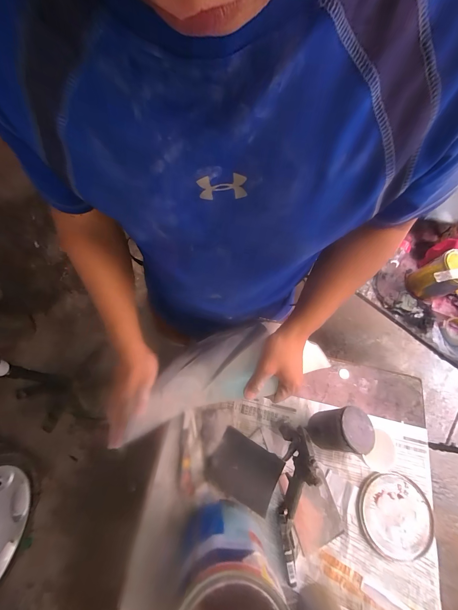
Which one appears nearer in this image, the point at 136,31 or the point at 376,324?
the point at 136,31

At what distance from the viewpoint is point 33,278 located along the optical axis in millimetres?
1439

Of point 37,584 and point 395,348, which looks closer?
point 37,584

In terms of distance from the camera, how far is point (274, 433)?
565 mm

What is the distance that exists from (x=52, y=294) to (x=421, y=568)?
186.1 cm

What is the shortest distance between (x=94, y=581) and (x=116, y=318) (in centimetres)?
131.4

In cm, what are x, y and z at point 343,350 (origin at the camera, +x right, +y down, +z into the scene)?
(64.3, 25.9, 137.2)

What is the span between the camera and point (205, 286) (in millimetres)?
352

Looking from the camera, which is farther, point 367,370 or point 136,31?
point 367,370

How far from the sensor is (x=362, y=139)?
0.178 metres

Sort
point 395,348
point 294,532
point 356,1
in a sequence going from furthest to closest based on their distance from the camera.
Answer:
1. point 395,348
2. point 294,532
3. point 356,1

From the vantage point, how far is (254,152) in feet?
0.618

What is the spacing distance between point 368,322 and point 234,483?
128.0 cm

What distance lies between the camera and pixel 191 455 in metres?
0.526

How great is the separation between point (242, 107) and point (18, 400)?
151.9 cm

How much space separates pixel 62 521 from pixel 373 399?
54.14 inches

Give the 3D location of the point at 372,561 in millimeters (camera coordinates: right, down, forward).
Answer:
(287, 513, 487)

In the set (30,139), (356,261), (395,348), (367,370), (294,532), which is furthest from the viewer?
(395,348)

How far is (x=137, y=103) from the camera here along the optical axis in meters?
0.173

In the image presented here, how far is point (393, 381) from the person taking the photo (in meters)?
0.620

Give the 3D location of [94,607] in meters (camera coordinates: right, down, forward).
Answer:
(-0.541, 1.216, 0.979)

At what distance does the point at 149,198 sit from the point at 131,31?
108 mm

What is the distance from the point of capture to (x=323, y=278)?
0.387 metres
